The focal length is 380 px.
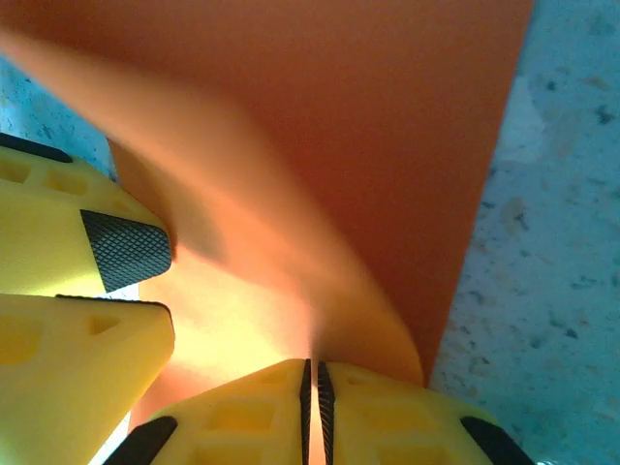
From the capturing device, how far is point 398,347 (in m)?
0.077

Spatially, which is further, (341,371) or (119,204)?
(119,204)

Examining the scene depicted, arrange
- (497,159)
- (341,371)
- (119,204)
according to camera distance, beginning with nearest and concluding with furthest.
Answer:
(497,159), (341,371), (119,204)

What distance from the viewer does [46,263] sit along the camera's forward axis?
98 millimetres

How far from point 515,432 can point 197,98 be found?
9.2 centimetres

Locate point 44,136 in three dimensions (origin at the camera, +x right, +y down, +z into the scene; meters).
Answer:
(-0.090, -0.034, 0.127)

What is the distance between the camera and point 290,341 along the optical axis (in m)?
0.095

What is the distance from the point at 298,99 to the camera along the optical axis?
0.069m

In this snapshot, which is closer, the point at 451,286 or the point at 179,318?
the point at 451,286

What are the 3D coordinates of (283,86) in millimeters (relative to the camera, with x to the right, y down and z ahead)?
(-5, -28, 70)

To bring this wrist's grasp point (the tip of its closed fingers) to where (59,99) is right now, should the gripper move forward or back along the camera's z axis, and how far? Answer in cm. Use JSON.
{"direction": "forward", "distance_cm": 1.9}

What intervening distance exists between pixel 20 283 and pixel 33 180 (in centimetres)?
2.7

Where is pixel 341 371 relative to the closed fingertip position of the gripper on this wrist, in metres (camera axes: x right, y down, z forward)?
(0.005, -0.006, -0.014)

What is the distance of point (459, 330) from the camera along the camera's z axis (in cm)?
6.8

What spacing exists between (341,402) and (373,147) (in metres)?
0.045

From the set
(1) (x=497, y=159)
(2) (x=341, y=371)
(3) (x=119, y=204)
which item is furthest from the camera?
(3) (x=119, y=204)

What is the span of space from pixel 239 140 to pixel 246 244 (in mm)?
24

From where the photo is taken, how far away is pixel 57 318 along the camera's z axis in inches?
2.67

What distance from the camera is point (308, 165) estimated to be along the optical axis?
0.240 feet

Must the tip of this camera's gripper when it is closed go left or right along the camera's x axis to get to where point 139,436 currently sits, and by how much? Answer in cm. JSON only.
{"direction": "left", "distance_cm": 2.8}

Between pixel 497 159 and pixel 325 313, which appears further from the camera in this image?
pixel 325 313

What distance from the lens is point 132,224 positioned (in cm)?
10.0

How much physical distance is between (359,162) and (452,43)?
0.076 ft

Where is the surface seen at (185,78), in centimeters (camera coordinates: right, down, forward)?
(-2.7, -3.4, 8.2)

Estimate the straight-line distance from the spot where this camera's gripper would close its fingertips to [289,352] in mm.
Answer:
9

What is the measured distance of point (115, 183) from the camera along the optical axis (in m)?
0.113

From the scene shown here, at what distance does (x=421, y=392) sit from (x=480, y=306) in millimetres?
20
